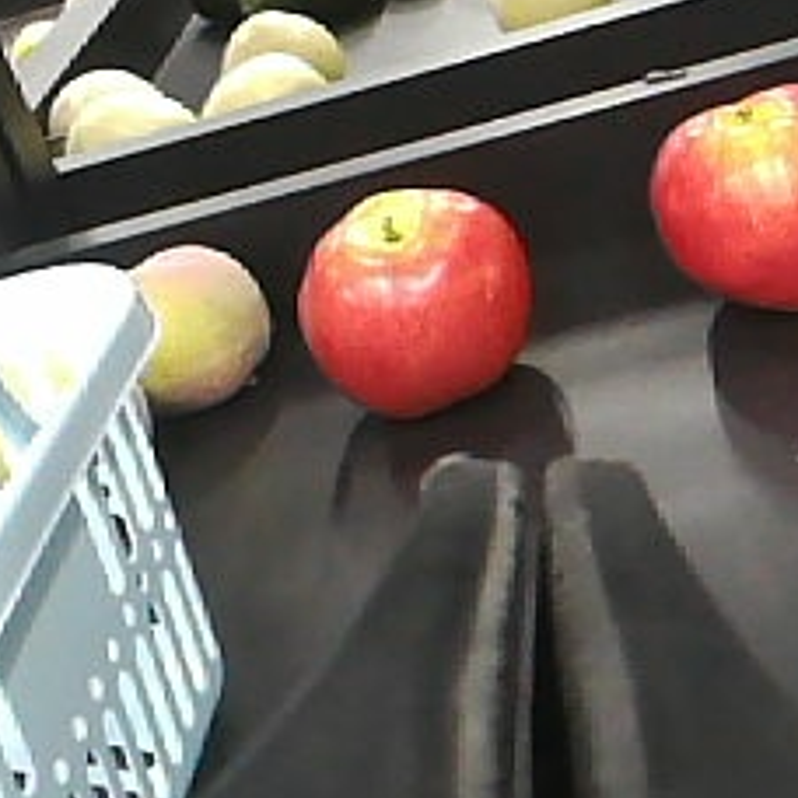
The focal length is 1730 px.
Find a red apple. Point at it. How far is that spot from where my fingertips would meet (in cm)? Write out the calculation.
Where the fingertips would meet: pixel (525, 595), depth ≈ 12.0 cm
Red apple: pixel (771, 190), depth ≈ 68.2 cm
Ahead = object depth - fingertip depth = 68.2 - 12.0 = 56.2 cm
Right of the fingertips ≈ 9.8 cm
Down from the fingertips ≈ -1.9 cm
Straight-line distance = √(ahead² + right² + down²) = √(56.2² + 9.8² + (-1.9)²) = 57.1 cm
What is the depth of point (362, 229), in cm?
72.5
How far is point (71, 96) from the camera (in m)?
1.048
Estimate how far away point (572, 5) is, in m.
1.039
